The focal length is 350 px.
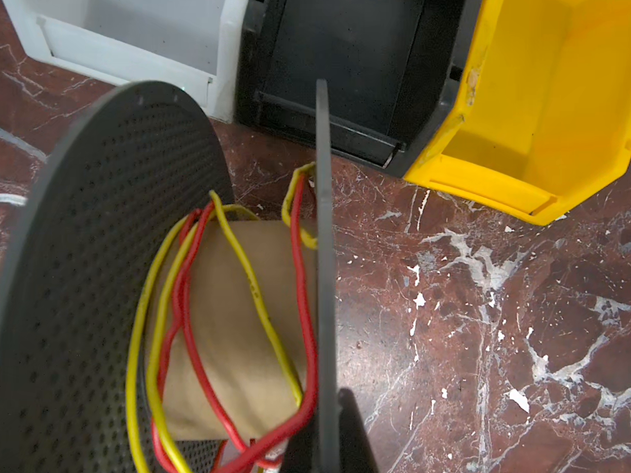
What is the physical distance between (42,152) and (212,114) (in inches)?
4.88

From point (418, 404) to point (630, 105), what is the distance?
0.256 meters

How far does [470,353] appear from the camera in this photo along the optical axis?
11.84 inches

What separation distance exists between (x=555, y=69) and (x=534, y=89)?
0.075 feet

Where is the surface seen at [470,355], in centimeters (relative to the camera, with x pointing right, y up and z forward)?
(13.5, -9.5, 30.1)

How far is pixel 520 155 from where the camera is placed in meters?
0.278

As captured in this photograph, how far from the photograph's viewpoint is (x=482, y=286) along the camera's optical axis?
29.3cm

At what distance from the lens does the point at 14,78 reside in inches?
9.13

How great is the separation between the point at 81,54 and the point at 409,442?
1.173ft

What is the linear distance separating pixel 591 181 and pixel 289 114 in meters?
0.202

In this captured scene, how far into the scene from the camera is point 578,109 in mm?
241

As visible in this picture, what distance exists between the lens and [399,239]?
0.914 ft

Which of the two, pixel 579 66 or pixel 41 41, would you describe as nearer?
pixel 41 41

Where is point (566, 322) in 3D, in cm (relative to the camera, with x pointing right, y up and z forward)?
(22.8, -7.2, 30.8)

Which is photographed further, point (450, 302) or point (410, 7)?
point (450, 302)

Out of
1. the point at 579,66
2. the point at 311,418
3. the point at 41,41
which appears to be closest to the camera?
the point at 311,418

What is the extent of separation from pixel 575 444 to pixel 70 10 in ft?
1.702

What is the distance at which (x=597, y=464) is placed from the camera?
33.4cm

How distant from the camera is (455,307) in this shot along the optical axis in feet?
0.960

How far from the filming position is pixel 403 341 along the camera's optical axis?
0.956 ft

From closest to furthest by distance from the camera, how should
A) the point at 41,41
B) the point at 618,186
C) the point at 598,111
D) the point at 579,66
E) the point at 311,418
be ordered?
the point at 311,418 → the point at 41,41 → the point at 598,111 → the point at 579,66 → the point at 618,186

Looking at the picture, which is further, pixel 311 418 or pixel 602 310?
pixel 602 310

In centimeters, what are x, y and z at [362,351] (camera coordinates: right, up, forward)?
(4.0, -8.8, 28.9)
